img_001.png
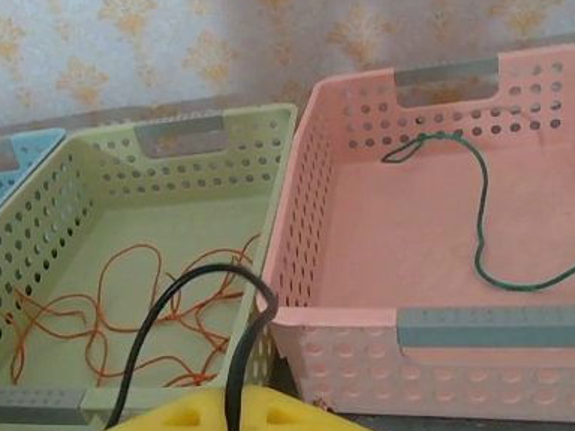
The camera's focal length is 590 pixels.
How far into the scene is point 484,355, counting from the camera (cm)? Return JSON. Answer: {"answer_cm": 26.3}
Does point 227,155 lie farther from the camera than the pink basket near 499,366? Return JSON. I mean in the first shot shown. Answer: {"answer": true}
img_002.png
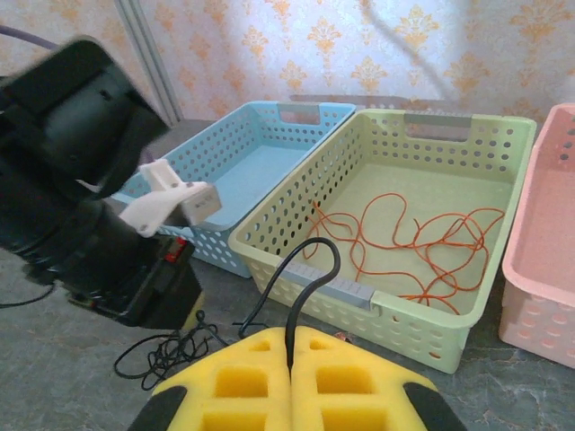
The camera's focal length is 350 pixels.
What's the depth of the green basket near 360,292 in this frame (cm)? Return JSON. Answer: {"answer_cm": 24.1}
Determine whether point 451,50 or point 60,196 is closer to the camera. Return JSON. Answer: {"answer": "point 60,196"}
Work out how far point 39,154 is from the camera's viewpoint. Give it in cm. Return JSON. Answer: {"answer_cm": 18.3}
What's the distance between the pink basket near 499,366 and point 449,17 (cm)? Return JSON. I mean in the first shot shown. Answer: {"answer_cm": 35.9}
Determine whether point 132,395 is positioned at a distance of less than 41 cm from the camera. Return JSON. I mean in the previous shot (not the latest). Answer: {"answer": true}
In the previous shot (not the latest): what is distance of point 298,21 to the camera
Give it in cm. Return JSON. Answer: {"answer_cm": 53.9}
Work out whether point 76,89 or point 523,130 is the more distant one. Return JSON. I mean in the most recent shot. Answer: {"answer": "point 523,130"}
